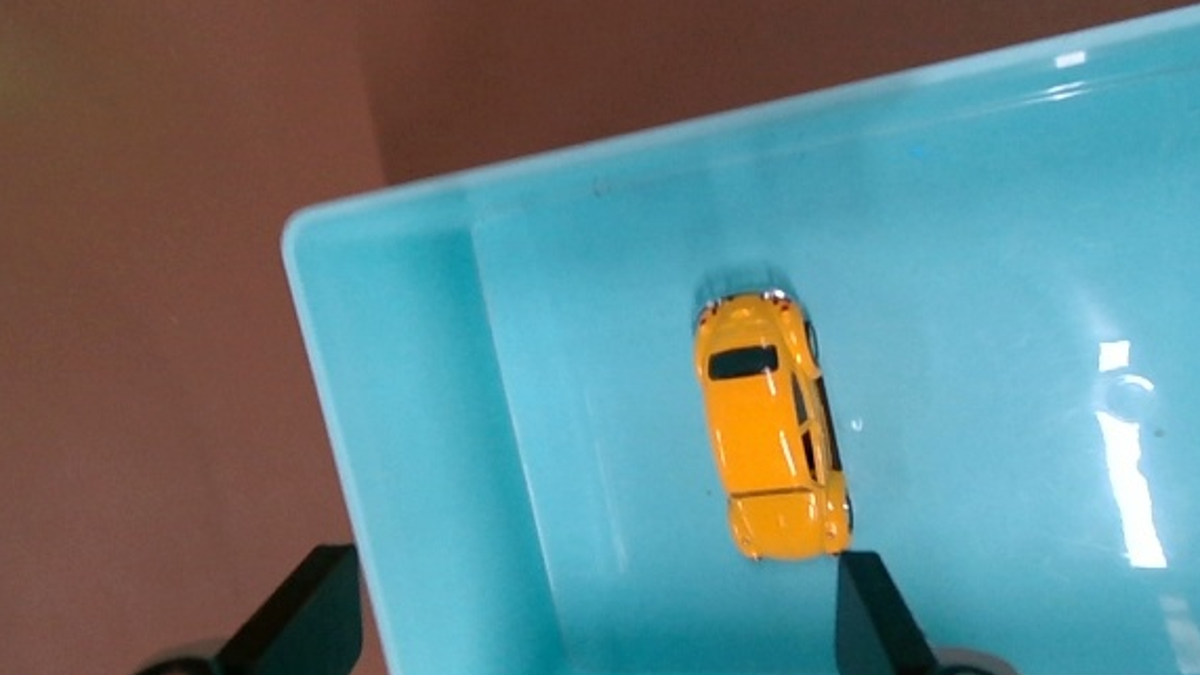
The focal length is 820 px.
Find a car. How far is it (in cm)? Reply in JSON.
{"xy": [774, 425], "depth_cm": 29.8}
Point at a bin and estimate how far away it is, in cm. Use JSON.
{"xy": [381, 438], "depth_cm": 29.1}
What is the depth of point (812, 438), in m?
0.30
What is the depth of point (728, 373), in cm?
30.0
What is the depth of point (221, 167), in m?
0.40
